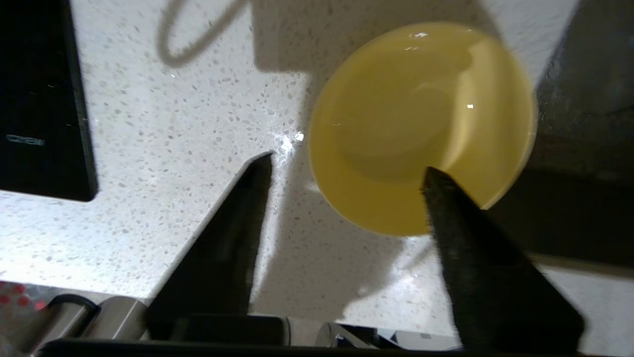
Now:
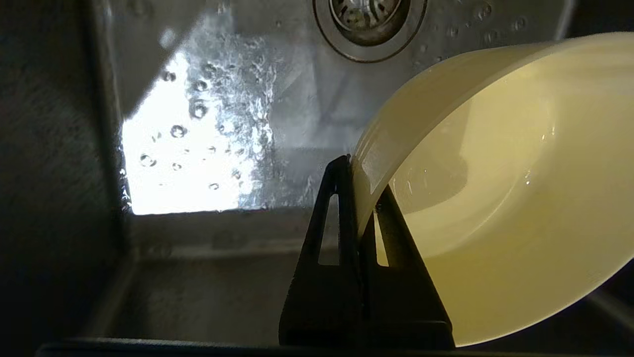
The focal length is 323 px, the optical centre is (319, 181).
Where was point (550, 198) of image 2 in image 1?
out of view
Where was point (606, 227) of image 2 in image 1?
out of view
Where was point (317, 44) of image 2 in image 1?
out of view
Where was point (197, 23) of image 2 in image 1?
out of view
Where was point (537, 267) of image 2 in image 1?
out of view
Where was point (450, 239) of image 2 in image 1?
out of view
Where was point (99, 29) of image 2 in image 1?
out of view
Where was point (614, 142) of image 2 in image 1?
out of view
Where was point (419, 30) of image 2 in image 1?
out of view
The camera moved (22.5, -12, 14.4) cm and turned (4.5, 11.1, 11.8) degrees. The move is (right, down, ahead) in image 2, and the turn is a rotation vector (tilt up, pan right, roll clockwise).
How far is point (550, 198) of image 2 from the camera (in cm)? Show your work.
Same point in image 1: out of view, so can't triangulate
Estimated depth ≈ 15.5 cm
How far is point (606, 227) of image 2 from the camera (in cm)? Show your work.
Same point in image 1: out of view, so can't triangulate
Estimated depth ≈ 13.8 cm
